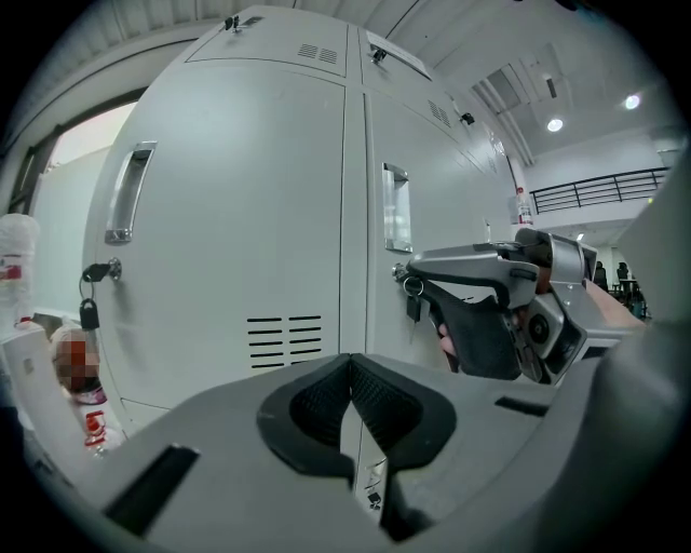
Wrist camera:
So how far away from us is point (301, 160) in this picture? Answer: About 5.4 in.
How far off is point (470, 243) from whoever took this picture? Answer: I'd estimate 10.1 in.
Could you estimate how far point (329, 296) is from the camera? Answer: Roughly 6.0 in.
How far apart, point to point, are point (441, 221) and point (470, 243)? Answer: That's roughly 3.9 in.
In this picture, how far from the camera is point (390, 152)? Answer: It's roughly 7.1 in from the lens.
Estimate depth: point (247, 318). Answer: The depth is 4.8 in.
